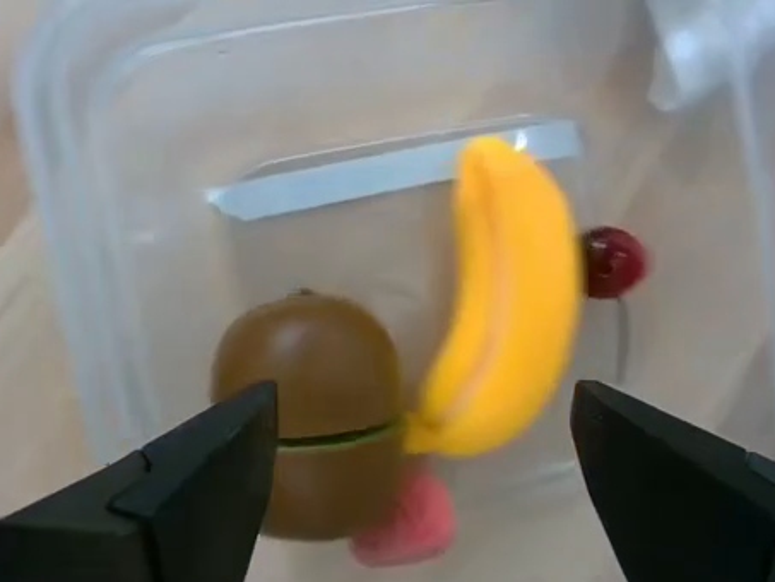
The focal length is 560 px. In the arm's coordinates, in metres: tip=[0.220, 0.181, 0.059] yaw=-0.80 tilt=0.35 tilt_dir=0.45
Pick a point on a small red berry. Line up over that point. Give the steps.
Small red berry: pixel (609, 262)
Going straight down, the gripper lands at: (408, 382)
Gap right in the picture ≈ 0.066 m
Gap up in the picture ≈ 0.033 m
Picture right, in the arm's axes = (cos(yaw), sin(yaw)) = (cos(-0.80), sin(-0.80)) = (0.697, -0.717)
Picture up, in the arm's axes = (-sin(yaw), cos(yaw)) = (0.717, 0.697)
Move = gap right · picture right + gap up · picture up = 0.066 · (0.697, -0.717) + 0.033 · (0.717, 0.697) = (0.070, -0.024) m
Target = tip + move = (0.220, 0.181) + (0.070, -0.024) = (0.290, 0.157) m
Length of the move = √(0.070² + (-0.024)²) = 0.074 m
Already lined up (within 0.02 m)? 0.074 ≥ 0.02, so no
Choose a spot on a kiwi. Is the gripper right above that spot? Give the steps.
Kiwi: pixel (307, 411)
Going straight down, the gripper lands at: (408, 382)
Gap right in the picture ≈ -0.027 m
Gap up in the picture ≈ -0.005 m
Picture right, in the arm's axes = (cos(yaw), sin(yaw)) = (cos(-0.80), sin(-0.80)) = (0.697, -0.717)
Picture up, in the arm's axes = (-sin(yaw), cos(yaw)) = (0.717, 0.697)
Move = gap right · picture right + gap up · picture up = -0.027 · (0.697, -0.717) + (-0.005) · (0.717, 0.697) = (-0.022, 0.016) m
Target = tip + move = (0.220, 0.181) + (-0.022, 0.016) = (0.198, 0.197) m
Length of the move = √((-0.022)² + 0.016²) = 0.027 m
Lined up (within 0.02 m)? 0.027 ≥ 0.02, so no
